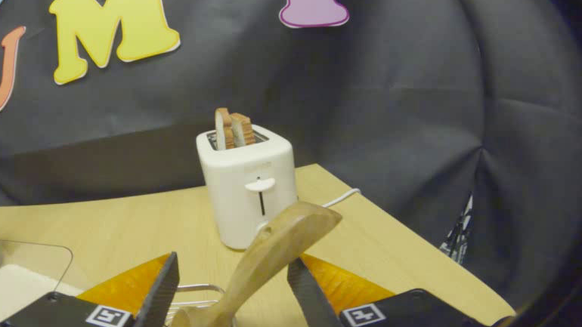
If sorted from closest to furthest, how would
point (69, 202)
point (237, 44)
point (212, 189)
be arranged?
point (212, 189) < point (237, 44) < point (69, 202)

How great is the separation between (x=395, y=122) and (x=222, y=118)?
40.7cm

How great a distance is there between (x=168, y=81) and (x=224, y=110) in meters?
0.160

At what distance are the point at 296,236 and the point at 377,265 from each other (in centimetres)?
24.4

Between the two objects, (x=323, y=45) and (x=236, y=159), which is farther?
(x=323, y=45)

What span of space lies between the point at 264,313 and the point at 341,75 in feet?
1.689

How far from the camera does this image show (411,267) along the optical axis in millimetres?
276

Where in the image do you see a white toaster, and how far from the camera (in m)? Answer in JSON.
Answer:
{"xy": [246, 180], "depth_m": 0.305}

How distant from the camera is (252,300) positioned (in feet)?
0.799

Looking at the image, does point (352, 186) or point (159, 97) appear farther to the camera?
point (352, 186)

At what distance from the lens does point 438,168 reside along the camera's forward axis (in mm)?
552

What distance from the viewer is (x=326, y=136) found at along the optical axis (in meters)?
0.595

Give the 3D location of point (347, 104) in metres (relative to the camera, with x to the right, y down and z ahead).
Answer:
(0.135, -0.151, 0.552)

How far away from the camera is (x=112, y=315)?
5.4cm

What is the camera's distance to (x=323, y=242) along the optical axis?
35.3 cm

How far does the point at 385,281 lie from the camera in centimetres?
26.1

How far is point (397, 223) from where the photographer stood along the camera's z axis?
381 mm

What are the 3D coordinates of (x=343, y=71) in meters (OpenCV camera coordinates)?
(0.126, -0.227, 0.511)

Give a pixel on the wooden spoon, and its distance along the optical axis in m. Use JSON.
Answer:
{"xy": [270, 248], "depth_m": 0.109}
